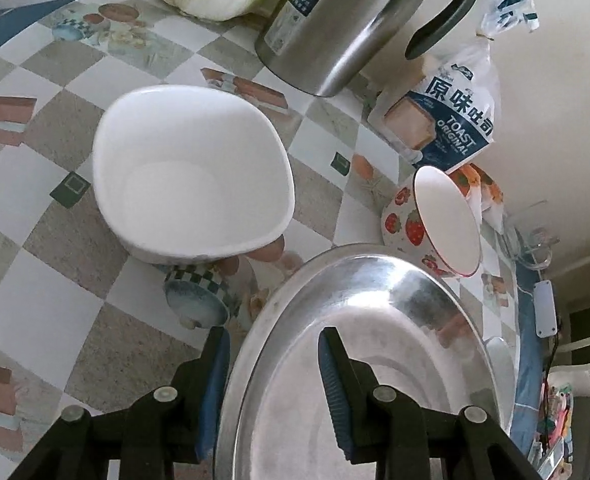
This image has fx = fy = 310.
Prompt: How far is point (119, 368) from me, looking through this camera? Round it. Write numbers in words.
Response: fifteen centimetres

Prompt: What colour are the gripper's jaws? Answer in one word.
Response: Black

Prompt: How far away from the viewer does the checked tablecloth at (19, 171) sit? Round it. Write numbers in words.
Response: fifteen centimetres

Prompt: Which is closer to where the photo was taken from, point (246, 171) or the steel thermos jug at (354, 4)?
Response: point (246, 171)

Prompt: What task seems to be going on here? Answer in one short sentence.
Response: The gripper seems to be about to pick up or move dishes on a table.

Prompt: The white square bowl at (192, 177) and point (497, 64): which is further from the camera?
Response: point (497, 64)

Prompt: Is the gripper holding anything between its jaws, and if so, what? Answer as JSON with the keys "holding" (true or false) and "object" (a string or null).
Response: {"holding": false, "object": null}

